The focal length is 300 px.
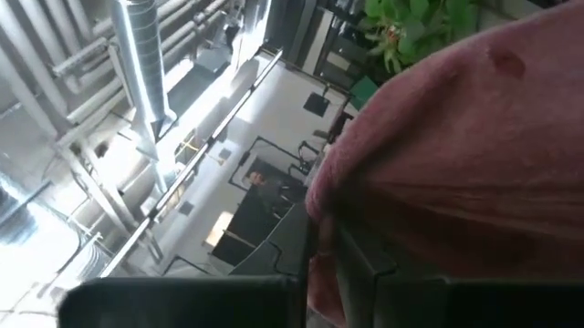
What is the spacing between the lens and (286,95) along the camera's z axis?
462.8cm

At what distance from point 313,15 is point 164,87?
3.013 metres

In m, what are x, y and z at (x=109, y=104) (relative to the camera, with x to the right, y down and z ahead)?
(-1.765, -0.600, 2.798)

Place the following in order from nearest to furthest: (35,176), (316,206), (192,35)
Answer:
1. (316,206)
2. (35,176)
3. (192,35)

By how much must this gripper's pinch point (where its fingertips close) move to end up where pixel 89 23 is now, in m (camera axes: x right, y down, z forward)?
(-1.584, -1.130, 2.145)

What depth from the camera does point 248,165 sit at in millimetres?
4179

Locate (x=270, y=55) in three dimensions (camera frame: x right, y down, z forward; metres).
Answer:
(-0.378, -1.814, 4.776)

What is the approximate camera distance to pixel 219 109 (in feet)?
14.362

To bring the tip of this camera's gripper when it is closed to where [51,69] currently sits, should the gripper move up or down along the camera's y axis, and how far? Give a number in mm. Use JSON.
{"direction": "up", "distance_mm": 746}

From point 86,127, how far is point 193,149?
59.68 inches

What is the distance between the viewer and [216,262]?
3649 millimetres

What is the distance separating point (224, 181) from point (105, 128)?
5.115 feet

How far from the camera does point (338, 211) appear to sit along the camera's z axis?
0.095m

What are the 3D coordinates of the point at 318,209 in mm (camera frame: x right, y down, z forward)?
(8, 14, 99)

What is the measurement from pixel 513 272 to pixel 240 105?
14.868 ft

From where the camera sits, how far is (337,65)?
4799 mm

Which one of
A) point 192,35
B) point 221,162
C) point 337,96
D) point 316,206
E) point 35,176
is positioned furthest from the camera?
point 337,96

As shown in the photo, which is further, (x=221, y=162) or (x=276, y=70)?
(x=276, y=70)

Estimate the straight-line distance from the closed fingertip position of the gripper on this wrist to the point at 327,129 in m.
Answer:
4.348

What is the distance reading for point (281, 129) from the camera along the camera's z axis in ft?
14.436

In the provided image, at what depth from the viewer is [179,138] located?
3.650 meters

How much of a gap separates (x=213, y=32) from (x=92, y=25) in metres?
1.767

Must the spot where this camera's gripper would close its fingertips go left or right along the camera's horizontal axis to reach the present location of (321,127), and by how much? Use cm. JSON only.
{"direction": "right", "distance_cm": 40.2}

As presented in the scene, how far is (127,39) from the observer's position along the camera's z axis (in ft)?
7.063

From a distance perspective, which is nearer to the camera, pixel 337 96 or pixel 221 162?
pixel 221 162

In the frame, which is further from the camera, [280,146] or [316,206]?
[280,146]

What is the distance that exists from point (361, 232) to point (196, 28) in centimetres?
392.3
